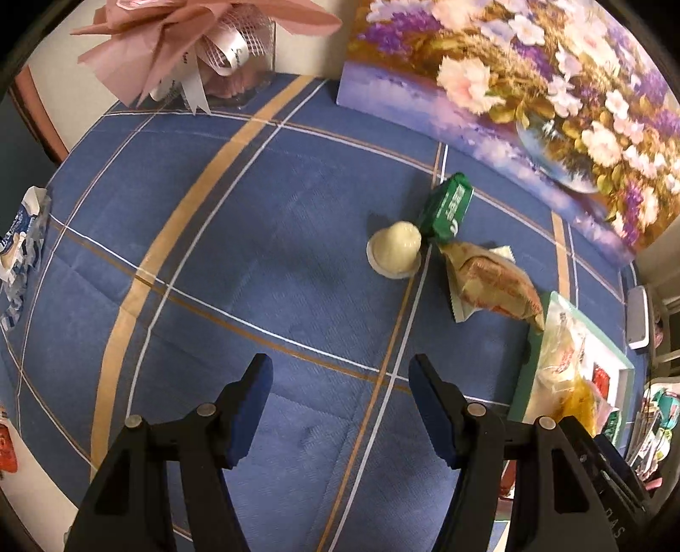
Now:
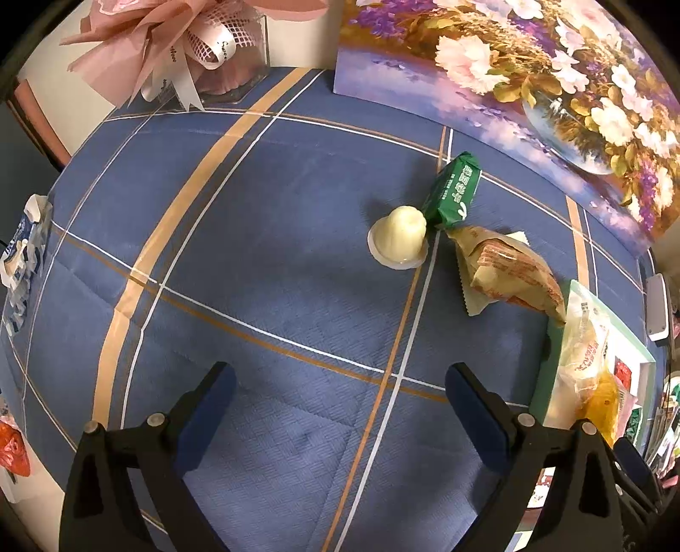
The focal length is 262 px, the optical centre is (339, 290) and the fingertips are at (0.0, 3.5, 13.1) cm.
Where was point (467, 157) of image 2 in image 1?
[461, 177]
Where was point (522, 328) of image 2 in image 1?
[504, 335]
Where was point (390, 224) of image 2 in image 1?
[388, 238]
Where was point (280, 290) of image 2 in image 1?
[286, 296]
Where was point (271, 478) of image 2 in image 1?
[276, 470]
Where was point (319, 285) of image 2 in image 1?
[322, 291]
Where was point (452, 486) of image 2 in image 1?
[440, 477]
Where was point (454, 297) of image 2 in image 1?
[443, 305]
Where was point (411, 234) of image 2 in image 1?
[407, 248]
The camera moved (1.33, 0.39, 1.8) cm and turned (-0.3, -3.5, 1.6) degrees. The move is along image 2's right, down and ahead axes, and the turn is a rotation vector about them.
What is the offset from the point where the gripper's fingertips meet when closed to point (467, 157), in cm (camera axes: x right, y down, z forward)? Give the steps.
Same point in image 1: (461, 177)
Lens distortion: too large to triangulate
Depth by eye ≈ 17.9 cm
Right of the camera ≈ 10.7 cm
Down from the camera ≈ -11.1 cm
From the fingertips = (right, down, depth) − fingertips = (10.7, -11.1, 17.9) − (0.0, 3.5, 13.1) = (10.7, -14.6, 4.8) cm
Would the fingertips close on that exact spot? no
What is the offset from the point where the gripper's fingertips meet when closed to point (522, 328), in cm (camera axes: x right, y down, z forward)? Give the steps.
Same point in image 1: (504, 335)
Lens distortion: too large to triangulate
Depth by eye ≈ 18.5 cm
Right of the camera ≈ 15.9 cm
Down from the camera ≈ 3.3 cm
From the fingertips = (right, down, depth) − fingertips = (15.9, 3.3, 18.5) − (0.0, 3.5, 13.1) = (15.9, -0.2, 5.4) cm
Would the fingertips close on that exact spot? no
